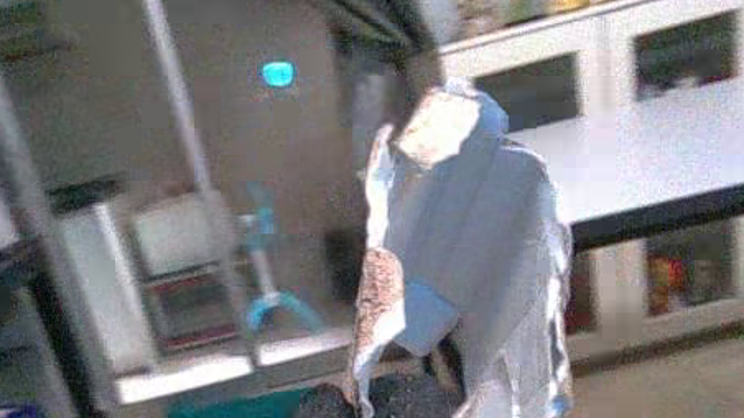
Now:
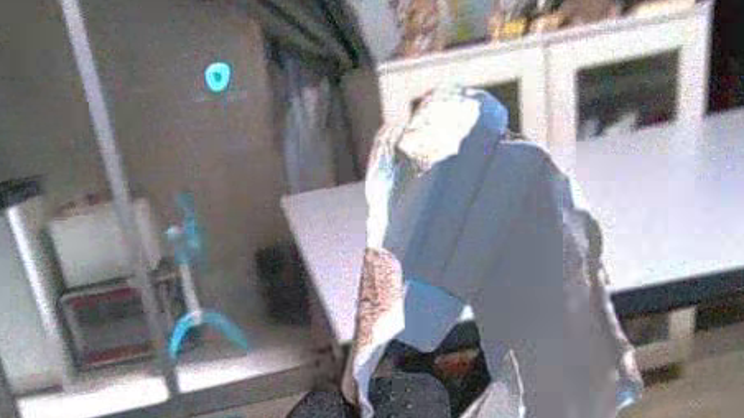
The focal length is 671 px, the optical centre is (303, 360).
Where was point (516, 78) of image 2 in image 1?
[570, 51]
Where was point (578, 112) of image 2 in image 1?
[634, 77]
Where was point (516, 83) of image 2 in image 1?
[570, 55]
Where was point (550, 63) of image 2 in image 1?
[605, 34]
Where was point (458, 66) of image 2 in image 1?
[516, 42]
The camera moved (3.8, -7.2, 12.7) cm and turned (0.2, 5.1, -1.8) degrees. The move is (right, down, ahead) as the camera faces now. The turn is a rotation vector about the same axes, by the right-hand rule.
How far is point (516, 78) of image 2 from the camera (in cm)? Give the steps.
In image 1: (570, 51)
Lens distortion: small
With the camera's turn undone = (570, 51) rotated by (-0.2, -5.1, 1.8) degrees = (512, 71)
Parallax in y = 71 − 78 = -7 px, too small to triangulate
Depth by eye ≈ 135.3 cm
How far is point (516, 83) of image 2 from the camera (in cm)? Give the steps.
In image 1: (570, 55)
Lens distortion: small
With the camera's turn undone = (570, 55) rotated by (-0.2, -5.1, 1.8) degrees = (512, 75)
Parallax in y = 75 − 83 = -8 px, too small to triangulate
Depth by eye ≈ 135.9 cm
